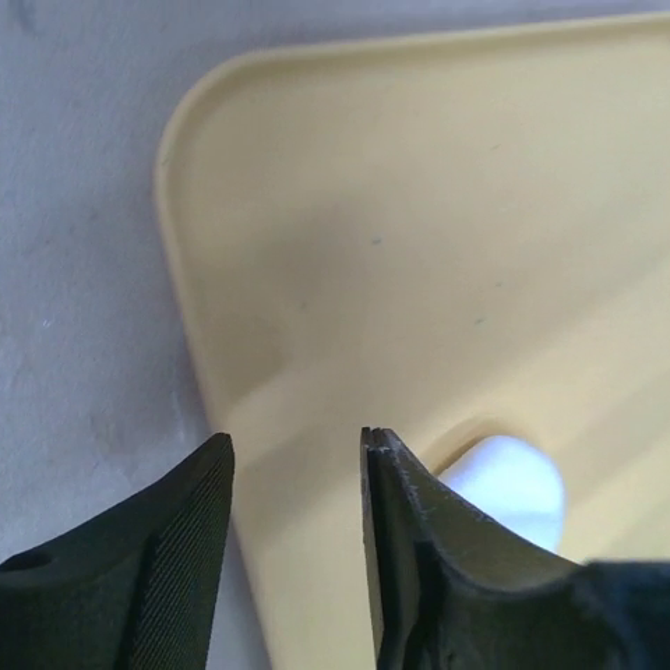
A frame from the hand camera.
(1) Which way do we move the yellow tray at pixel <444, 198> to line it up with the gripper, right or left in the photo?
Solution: Left.
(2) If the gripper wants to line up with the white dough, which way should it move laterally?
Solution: Right.
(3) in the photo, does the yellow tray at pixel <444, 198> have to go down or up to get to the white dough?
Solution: Down.
